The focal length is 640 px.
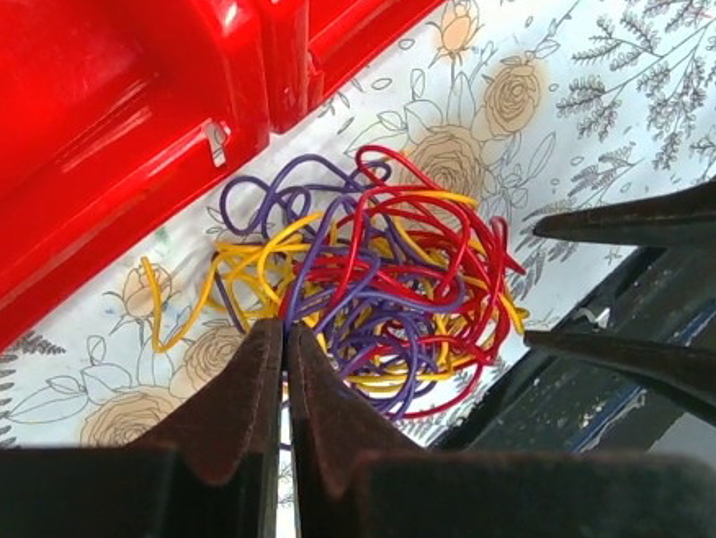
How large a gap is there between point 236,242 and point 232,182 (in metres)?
0.022

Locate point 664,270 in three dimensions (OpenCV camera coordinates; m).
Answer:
(0.158, 0.001, 0.348)

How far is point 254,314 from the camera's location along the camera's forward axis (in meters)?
0.226

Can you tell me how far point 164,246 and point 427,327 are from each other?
0.090m

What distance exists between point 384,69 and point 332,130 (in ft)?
0.089

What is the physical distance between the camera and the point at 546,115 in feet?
0.860

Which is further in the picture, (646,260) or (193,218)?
(646,260)

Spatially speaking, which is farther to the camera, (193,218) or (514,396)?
(514,396)

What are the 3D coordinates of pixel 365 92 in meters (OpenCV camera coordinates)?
(0.002, -0.060, 0.218)

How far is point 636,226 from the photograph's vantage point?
0.188 metres

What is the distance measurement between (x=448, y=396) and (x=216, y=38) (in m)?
0.220

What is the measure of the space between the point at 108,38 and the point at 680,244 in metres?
0.174

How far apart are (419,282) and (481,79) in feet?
0.267

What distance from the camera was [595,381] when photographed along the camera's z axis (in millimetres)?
355

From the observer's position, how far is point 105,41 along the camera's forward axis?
0.168 metres

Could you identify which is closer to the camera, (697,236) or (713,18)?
(697,236)

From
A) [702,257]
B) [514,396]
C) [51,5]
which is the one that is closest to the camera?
[51,5]

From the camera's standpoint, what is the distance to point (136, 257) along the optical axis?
19.9 centimetres

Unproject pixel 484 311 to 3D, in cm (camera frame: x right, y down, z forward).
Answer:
(4.2, 1.4, 22.1)

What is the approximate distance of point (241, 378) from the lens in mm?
104

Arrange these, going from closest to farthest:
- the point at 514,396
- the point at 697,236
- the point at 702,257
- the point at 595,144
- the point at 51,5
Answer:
the point at 51,5 → the point at 697,236 → the point at 595,144 → the point at 514,396 → the point at 702,257

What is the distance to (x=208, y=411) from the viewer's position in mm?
90

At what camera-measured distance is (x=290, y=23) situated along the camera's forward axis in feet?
0.391
